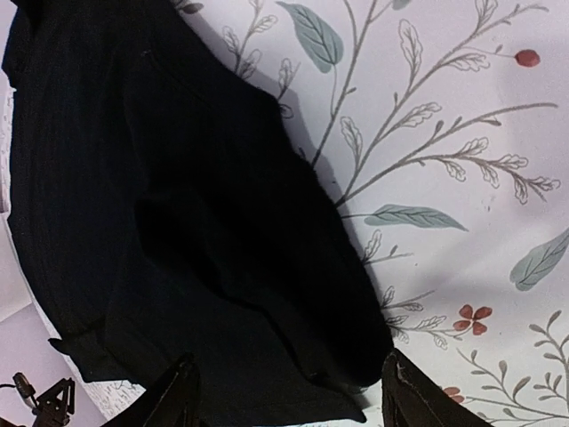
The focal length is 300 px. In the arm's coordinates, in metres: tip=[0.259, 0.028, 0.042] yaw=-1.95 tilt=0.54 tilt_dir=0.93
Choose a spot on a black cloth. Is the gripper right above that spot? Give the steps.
Black cloth: at (174, 230)
Going straight down, the gripper lands at: (324, 323)
Offset right in the image ~ -0.073 m
Offset up in the image ~ 0.030 m
Image right, in the arm's axes = (cos(yaw), sin(yaw)) = (cos(-1.95), sin(-1.95)) = (-0.370, -0.929)
Image up, in the arm's axes = (-sin(yaw), cos(yaw)) = (0.929, -0.370)
Move = offset right * image right + offset up * image up = -0.073 * (-0.370, -0.929) + 0.030 * (0.929, -0.370) = (0.055, 0.057) m
New position = tip + move = (0.259, 0.028) + (0.055, 0.057) = (0.314, 0.085) m
Length of the move = sqrt(0.055**2 + 0.057**2) = 0.079 m
Lined up (within 0.02 m)? 0.079 >= 0.02, so no
